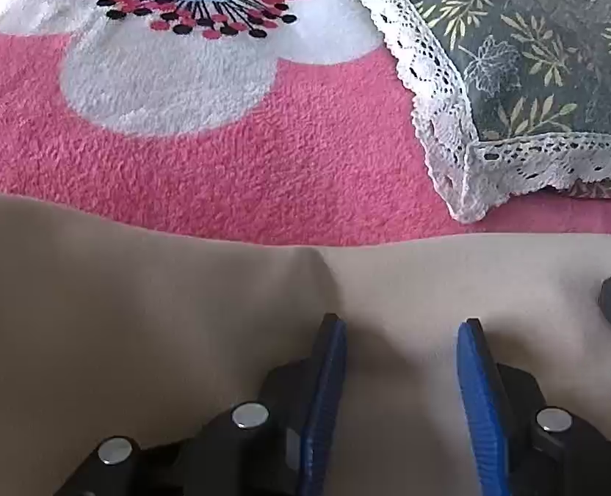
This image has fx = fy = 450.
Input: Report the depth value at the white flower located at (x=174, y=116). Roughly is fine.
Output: 6 inches
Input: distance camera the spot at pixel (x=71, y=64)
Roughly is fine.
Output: 6 inches
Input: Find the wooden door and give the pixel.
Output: I'd need a view that shows the wooden door, and this one doesn't.
